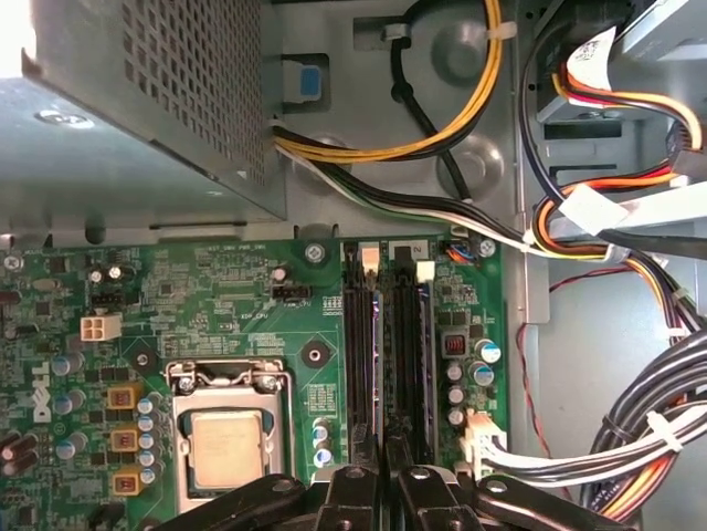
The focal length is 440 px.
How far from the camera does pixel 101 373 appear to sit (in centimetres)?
18.8

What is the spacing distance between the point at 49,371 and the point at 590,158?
253 millimetres

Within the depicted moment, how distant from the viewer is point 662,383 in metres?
0.133

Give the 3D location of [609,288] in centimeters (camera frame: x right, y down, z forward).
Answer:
(11.6, 0.8, 19.6)

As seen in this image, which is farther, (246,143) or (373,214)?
(373,214)

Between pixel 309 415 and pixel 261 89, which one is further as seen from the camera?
pixel 309 415

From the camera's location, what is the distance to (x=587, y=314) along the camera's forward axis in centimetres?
19.7

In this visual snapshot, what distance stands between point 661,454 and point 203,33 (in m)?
0.168

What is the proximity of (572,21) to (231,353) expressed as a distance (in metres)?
0.168

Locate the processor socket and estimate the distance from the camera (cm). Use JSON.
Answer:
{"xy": [228, 447], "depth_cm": 18.2}

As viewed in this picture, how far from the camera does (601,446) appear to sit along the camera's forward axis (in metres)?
0.142

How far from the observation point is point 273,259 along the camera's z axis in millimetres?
188

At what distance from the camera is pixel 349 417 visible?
0.175 metres

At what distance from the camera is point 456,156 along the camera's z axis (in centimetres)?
19.5

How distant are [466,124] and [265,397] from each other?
13.2 centimetres

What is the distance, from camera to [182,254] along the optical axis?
189 mm

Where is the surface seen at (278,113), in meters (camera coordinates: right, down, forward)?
(-0.031, -0.067, 0.184)

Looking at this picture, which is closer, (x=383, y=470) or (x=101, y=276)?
(x=383, y=470)
